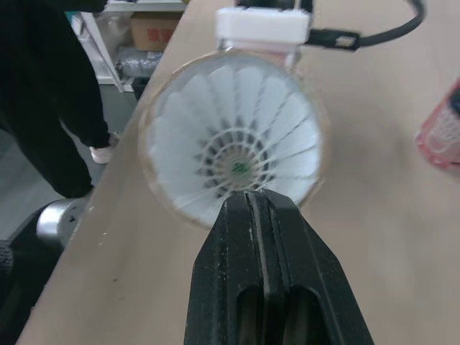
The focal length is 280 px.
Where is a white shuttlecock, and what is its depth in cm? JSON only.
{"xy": [233, 126], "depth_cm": 13.7}
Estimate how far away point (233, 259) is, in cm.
6.0
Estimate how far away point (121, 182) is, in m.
0.265
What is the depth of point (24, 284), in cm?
28.9
